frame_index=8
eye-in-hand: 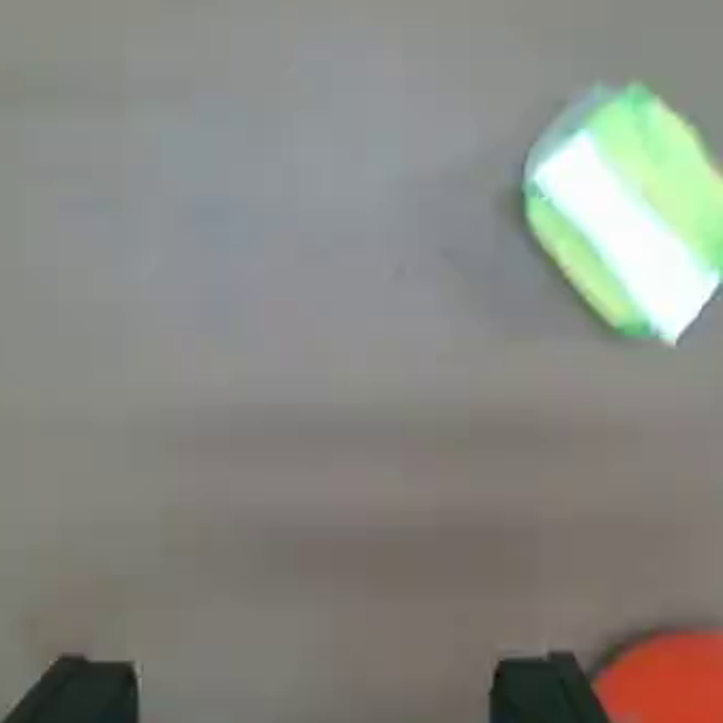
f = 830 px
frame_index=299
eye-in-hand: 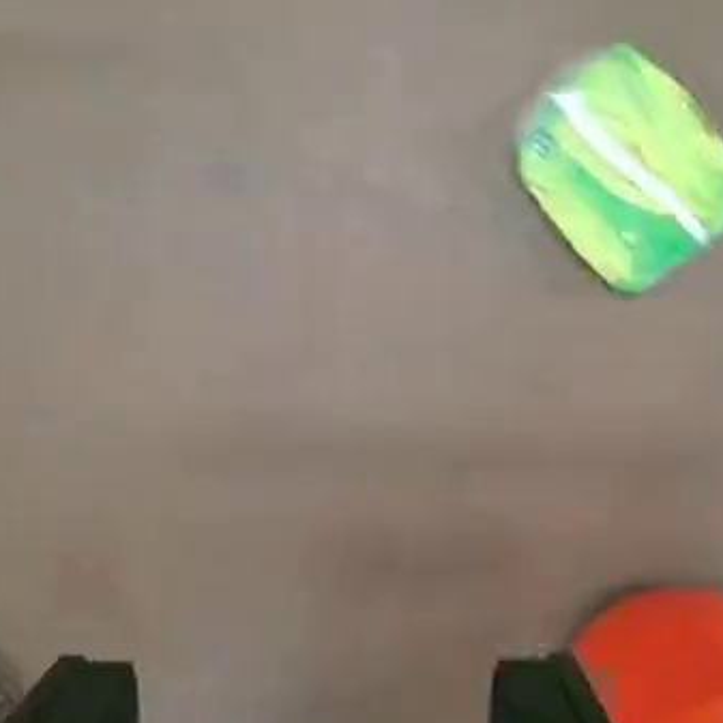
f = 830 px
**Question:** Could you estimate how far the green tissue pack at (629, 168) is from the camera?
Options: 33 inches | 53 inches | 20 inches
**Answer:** 20 inches

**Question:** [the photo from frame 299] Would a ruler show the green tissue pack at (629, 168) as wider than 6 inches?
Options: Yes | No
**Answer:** No

